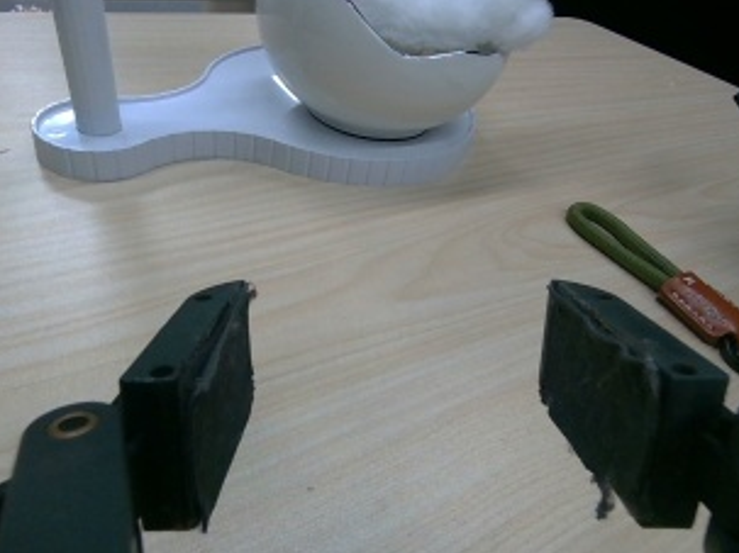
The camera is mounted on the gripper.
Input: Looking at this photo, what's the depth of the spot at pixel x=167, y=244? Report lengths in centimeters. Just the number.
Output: 21.3
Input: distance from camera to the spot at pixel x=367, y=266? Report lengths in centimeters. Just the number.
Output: 22.7
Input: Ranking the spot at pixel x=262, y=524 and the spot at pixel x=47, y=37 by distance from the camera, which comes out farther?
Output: spot at pixel x=47, y=37
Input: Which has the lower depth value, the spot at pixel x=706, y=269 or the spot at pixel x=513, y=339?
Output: spot at pixel x=513, y=339
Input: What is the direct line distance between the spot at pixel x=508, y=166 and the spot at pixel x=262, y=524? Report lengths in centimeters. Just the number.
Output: 25.4
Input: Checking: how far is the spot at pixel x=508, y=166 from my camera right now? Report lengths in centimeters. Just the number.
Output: 32.3
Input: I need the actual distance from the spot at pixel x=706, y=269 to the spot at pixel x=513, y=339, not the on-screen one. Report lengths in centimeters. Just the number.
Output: 13.8
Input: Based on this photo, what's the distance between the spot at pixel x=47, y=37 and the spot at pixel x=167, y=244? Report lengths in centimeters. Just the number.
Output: 24.1
